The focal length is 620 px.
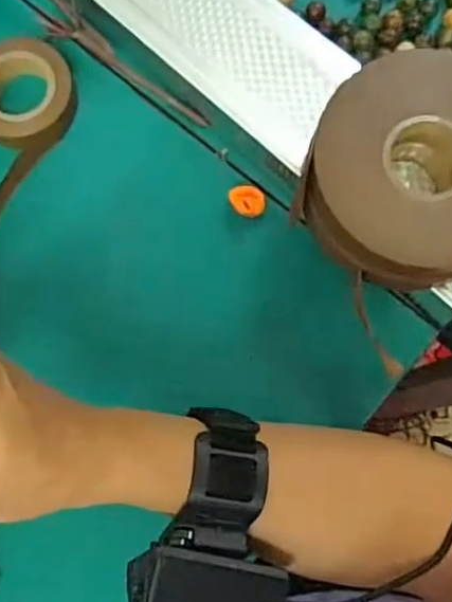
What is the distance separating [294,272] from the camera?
0.36 m

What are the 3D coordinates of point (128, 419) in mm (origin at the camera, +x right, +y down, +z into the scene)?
(-42, 51, 264)

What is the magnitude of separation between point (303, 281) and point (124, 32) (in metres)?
0.18

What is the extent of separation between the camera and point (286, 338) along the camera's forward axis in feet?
1.18

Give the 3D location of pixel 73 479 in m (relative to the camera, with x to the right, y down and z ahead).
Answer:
(-0.062, 0.072, 0.245)

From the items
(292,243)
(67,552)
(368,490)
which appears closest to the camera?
(368,490)

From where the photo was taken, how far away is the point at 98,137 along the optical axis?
38.0 centimetres

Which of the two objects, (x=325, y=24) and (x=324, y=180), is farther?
(x=325, y=24)

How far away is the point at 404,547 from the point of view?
28.8cm

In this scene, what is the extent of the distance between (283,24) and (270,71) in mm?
27

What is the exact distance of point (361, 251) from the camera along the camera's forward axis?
1.031 ft

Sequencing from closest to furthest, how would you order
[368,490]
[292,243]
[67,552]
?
[368,490] < [67,552] < [292,243]

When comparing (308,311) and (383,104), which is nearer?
(383,104)

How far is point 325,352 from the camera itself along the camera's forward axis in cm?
35.5

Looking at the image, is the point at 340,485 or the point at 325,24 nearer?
the point at 340,485

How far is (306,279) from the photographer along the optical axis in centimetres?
35.7

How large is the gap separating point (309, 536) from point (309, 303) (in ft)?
0.43

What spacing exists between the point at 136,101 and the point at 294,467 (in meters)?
0.24

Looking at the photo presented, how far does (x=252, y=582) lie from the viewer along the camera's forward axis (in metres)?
0.28

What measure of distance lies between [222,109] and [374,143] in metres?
0.10

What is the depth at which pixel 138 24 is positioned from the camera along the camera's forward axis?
1.217 ft

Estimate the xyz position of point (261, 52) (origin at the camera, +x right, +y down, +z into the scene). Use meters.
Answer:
(0.020, -0.141, 0.365)

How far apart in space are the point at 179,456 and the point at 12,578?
0.430 ft
